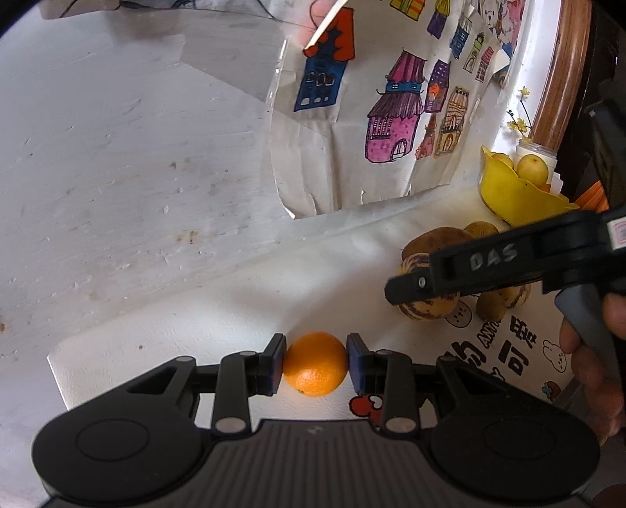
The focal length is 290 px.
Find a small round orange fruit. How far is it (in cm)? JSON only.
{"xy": [316, 360], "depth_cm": 13.2}
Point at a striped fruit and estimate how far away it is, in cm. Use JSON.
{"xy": [435, 307], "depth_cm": 18.4}
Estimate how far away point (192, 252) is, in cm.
18.3
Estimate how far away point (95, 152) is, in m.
0.102
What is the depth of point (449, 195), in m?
0.453
